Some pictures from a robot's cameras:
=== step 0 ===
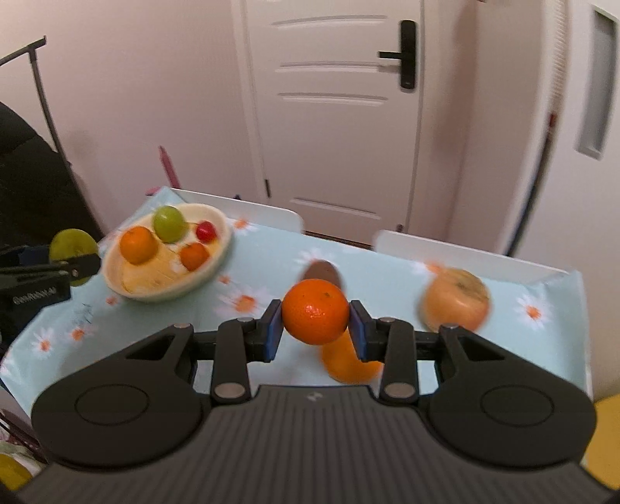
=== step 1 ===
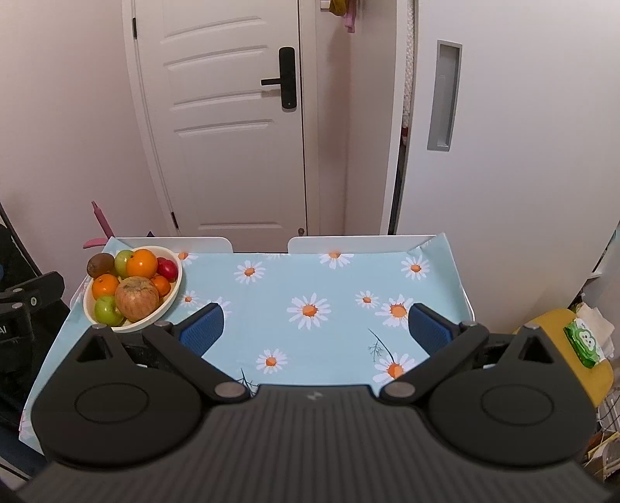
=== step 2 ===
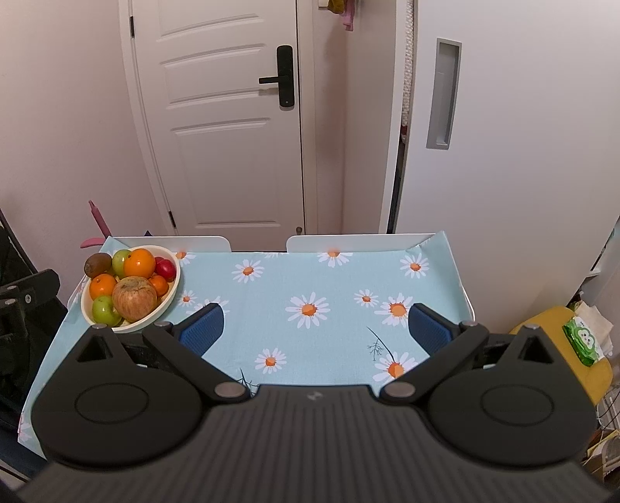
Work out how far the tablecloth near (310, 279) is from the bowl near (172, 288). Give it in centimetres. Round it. 22 centimeters.
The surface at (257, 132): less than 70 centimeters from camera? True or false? False.
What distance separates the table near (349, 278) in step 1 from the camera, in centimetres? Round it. 47 centimeters.
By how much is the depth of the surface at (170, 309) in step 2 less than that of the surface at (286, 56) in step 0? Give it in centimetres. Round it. 65 centimeters.
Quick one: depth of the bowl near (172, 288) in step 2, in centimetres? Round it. 40 centimeters.
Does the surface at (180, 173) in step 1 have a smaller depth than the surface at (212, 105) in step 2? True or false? False.
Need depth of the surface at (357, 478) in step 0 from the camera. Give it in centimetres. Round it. 3 centimeters.
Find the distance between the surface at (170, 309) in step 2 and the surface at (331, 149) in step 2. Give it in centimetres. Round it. 106 centimeters.
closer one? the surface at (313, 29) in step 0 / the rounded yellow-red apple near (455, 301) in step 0 The rounded yellow-red apple near (455, 301) in step 0.
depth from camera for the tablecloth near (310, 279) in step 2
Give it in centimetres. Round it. 46 centimeters.
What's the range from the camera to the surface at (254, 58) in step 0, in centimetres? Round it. 111 centimeters.
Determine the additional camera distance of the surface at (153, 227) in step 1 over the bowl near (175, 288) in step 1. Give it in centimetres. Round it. 99 centimeters.
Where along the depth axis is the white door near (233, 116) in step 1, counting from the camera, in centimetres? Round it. 118 centimeters.
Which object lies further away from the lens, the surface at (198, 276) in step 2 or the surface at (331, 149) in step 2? The surface at (331, 149) in step 2.
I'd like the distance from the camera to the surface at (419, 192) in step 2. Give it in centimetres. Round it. 52 centimeters.
